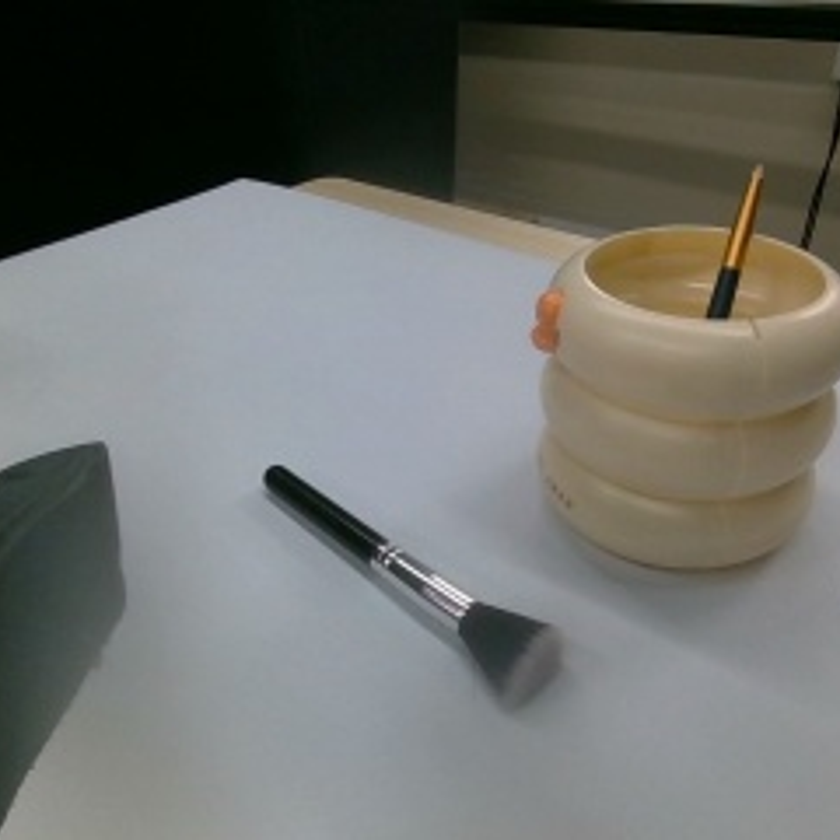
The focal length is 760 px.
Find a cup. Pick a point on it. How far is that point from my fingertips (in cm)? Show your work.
Where the fingertips would meet: at (474, 461), depth ~ 11.2 cm
Cup: at (687, 397), depth ~ 22.9 cm
Ahead = object depth - fingertip depth = 22.9 - 11.2 = 11.7 cm
Right of the fingertips ~ 7.4 cm
Down from the fingertips ~ -1.3 cm
Total distance = sqrt(ahead**2 + right**2 + down**2) = sqrt(11.7**2 + 7.4**2 + (-1.3)**2) = 13.9 cm
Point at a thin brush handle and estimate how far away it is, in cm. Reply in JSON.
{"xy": [358, 537], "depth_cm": 28.5}
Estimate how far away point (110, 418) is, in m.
0.382
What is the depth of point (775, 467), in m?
0.245
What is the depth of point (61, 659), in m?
0.077
